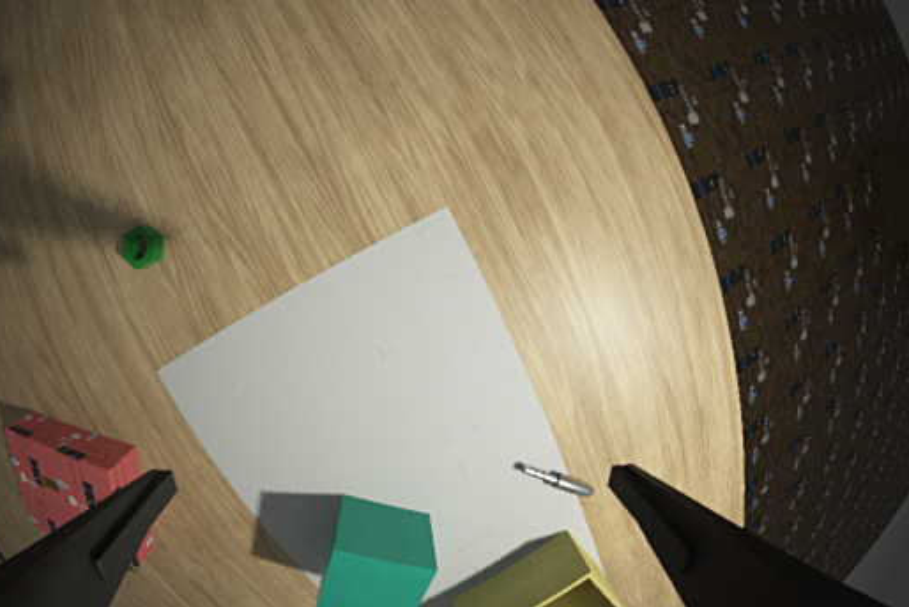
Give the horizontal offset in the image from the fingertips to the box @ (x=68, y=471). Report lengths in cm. left by 24.6
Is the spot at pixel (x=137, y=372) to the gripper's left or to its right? left
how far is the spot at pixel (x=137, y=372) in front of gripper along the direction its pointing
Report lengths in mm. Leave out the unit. 172
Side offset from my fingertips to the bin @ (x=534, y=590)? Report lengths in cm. right by 10.6
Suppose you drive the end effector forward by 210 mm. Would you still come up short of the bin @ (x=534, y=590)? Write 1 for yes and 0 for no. 0
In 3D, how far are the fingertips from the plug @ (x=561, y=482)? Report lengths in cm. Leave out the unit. 23.0
